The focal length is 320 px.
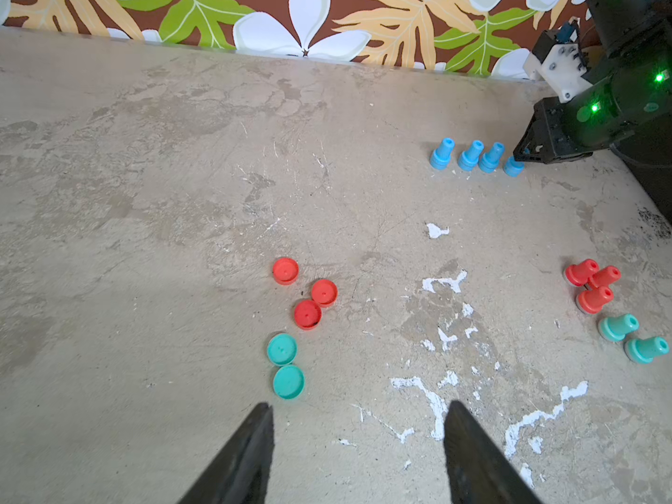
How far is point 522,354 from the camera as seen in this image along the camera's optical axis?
0.325m

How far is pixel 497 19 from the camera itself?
0.540 meters

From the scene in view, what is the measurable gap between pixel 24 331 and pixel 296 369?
21.8 centimetres

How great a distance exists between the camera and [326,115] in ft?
1.510

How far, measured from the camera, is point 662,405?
0.318 m

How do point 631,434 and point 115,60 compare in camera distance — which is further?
point 115,60

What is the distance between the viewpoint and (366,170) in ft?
1.371

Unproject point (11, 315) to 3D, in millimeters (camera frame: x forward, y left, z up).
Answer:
(283, 263, -47)

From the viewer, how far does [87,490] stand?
23.7 cm

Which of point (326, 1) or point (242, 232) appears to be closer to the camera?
point (242, 232)

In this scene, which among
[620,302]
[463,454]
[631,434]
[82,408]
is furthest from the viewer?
[620,302]

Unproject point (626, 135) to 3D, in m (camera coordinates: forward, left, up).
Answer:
(0.297, -0.299, 0.113)

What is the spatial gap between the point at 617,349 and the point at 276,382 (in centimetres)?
38.1

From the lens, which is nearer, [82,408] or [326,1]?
[82,408]

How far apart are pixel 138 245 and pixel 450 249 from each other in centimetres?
33.5

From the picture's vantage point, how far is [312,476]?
0.255 meters

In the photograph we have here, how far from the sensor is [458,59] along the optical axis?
1.949ft

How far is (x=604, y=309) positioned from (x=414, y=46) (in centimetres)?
50.4

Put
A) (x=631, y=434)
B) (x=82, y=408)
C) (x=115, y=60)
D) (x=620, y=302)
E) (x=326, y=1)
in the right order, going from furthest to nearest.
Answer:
(x=326, y=1), (x=115, y=60), (x=620, y=302), (x=631, y=434), (x=82, y=408)

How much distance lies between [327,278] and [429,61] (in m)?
0.491

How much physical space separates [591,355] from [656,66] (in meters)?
0.275

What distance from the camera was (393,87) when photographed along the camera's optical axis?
0.521m

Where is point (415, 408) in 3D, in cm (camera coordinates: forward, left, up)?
(28.7, -7.3, -13.3)
